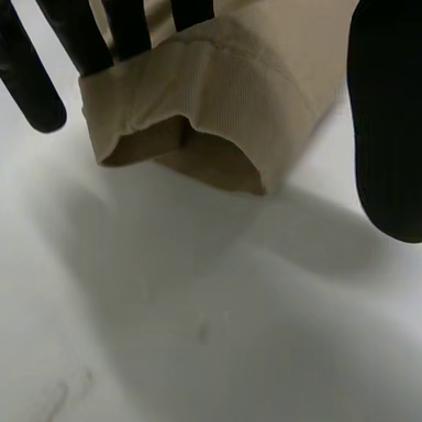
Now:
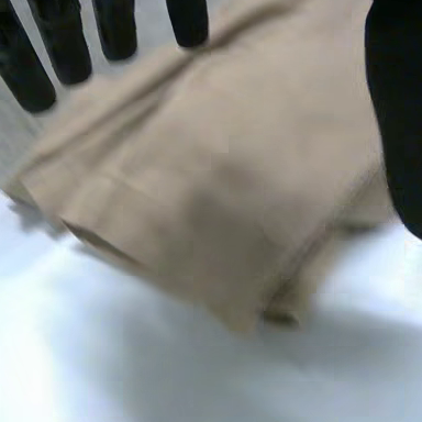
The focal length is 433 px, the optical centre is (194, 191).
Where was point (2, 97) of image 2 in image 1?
out of view
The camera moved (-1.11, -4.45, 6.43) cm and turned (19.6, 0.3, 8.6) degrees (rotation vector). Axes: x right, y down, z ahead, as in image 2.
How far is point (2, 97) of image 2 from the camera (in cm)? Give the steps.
Match in image 1: out of view, so can't triangulate
Depth ≈ 56.3 cm
